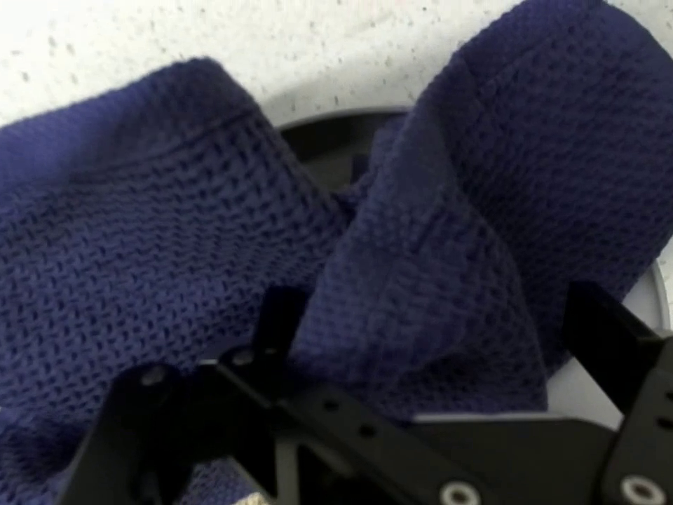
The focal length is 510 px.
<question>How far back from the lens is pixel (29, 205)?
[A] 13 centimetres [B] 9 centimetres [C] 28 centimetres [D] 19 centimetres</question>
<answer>[A] 13 centimetres</answer>
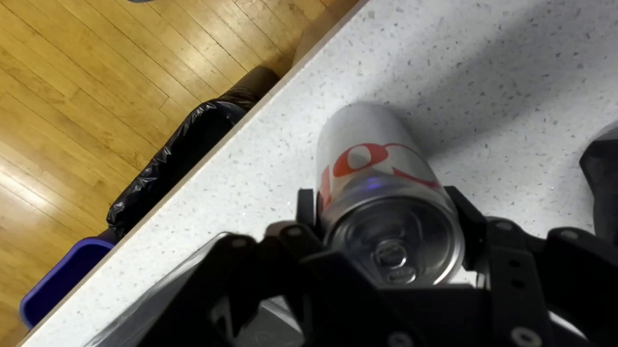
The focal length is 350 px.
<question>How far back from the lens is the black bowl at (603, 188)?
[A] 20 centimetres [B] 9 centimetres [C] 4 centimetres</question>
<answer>[A] 20 centimetres</answer>
